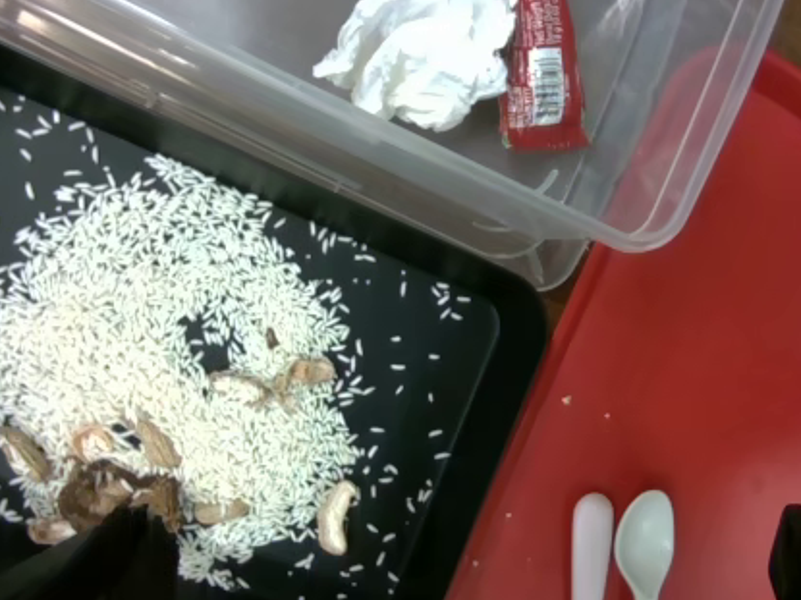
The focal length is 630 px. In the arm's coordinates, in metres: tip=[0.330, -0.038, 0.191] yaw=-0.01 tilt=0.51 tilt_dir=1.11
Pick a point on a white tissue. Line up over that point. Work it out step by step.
White tissue: at (415, 58)
Where the gripper would land: (367, 391)
Offset right in the picture ~ 0.016 m
Offset up in the picture ~ 0.142 m
Picture right, in the arm's axes = (cos(yaw), sin(yaw)) = (cos(-0.01), sin(-0.01)) = (1.000, -0.010)
Picture up, in the arm's axes = (-sin(yaw), cos(yaw)) = (0.010, 1.000)
Move = offset right * picture right + offset up * picture up = 0.016 * (1.000, -0.010) + 0.142 * (0.010, 1.000) = (0.017, 0.142) m
New position = tip + move = (0.330, -0.038) + (0.017, 0.142) = (0.347, 0.104) m
Distance to move = sqrt(0.017**2 + 0.142**2) = 0.143 m
Already lined up (within 0.02 m)? 0.143 >= 0.02, so no
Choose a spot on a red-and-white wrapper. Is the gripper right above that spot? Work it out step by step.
Red-and-white wrapper: at (543, 97)
Where the gripper would land: (367, 391)
Offset right in the picture ~ 0.074 m
Offset up in the picture ~ 0.134 m
Picture right, in the arm's axes = (cos(yaw), sin(yaw)) = (cos(-0.01), sin(-0.01)) = (1.000, -0.010)
Picture up, in the arm's axes = (-sin(yaw), cos(yaw)) = (0.010, 1.000)
Move = offset right * picture right + offset up * picture up = 0.074 * (1.000, -0.010) + 0.134 * (0.010, 1.000) = (0.075, 0.133) m
New position = tip + move = (0.330, -0.038) + (0.075, 0.133) = (0.405, 0.095) m
Distance to move = sqrt(0.075**2 + 0.133**2) = 0.153 m
Lined up (within 0.02 m)? 0.153 >= 0.02, so no
